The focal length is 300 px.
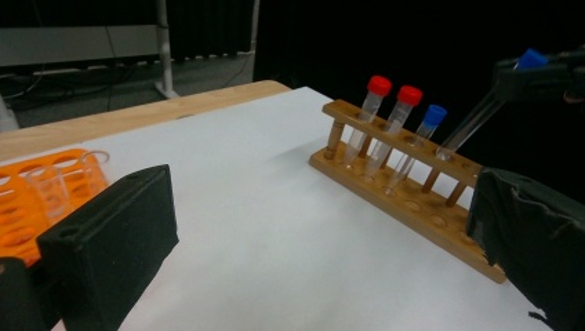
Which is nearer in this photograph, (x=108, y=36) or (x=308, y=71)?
(x=308, y=71)

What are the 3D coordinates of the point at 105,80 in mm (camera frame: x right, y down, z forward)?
(-1136, -520, 1808)

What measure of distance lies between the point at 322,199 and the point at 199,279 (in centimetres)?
15.8

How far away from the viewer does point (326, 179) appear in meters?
0.37

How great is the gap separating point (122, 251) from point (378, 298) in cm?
23.5

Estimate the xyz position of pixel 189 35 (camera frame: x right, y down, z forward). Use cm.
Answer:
(-73.6, -93.8, 213.4)

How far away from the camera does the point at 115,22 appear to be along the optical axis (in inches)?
67.97

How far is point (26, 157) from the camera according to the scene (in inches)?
12.33

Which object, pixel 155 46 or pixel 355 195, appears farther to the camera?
pixel 155 46

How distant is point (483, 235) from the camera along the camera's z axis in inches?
3.18

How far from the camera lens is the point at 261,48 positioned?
148.8 cm

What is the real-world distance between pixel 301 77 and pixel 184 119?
1.05 m

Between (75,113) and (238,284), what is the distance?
165.7 cm

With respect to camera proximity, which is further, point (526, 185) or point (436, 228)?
point (436, 228)

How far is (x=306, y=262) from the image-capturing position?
26.9 centimetres

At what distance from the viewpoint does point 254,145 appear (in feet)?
1.33

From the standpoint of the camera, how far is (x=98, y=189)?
0.23 m

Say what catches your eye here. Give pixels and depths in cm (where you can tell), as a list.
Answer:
- clear uncapped tube [88, 168]
- rack [406, 200]: 34.2 cm
